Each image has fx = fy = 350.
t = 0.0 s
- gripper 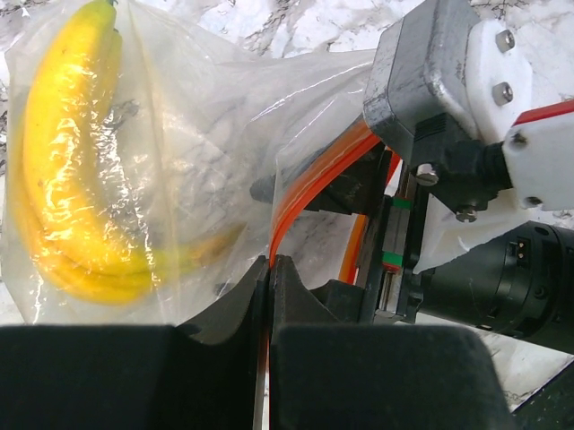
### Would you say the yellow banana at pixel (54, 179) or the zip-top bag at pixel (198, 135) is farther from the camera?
zip-top bag

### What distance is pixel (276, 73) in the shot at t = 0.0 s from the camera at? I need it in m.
0.270

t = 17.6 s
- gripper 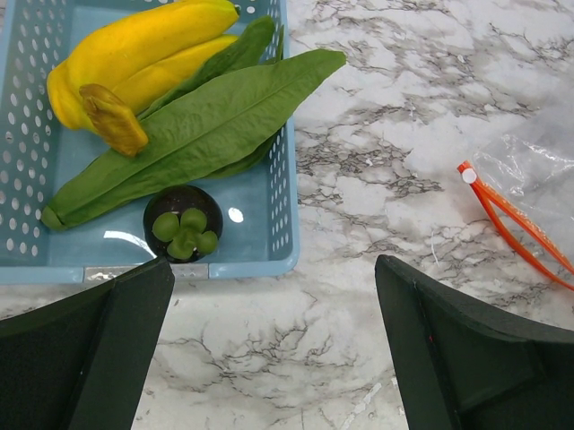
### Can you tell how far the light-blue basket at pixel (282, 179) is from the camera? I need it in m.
0.289

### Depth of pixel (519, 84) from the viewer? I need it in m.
0.456

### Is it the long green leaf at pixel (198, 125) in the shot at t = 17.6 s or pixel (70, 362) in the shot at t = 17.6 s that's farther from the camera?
long green leaf at pixel (198, 125) in the shot at t = 17.6 s

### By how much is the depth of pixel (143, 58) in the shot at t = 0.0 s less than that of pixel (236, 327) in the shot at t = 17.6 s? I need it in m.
0.067

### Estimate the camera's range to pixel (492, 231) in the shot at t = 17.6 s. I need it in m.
0.394

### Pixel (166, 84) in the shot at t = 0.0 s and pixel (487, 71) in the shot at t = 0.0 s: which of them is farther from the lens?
pixel (166, 84) in the shot at t = 0.0 s

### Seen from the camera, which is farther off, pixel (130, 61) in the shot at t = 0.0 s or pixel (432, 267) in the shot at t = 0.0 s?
pixel (130, 61) in the shot at t = 0.0 s

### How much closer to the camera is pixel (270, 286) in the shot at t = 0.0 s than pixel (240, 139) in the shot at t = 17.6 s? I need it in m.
0.176

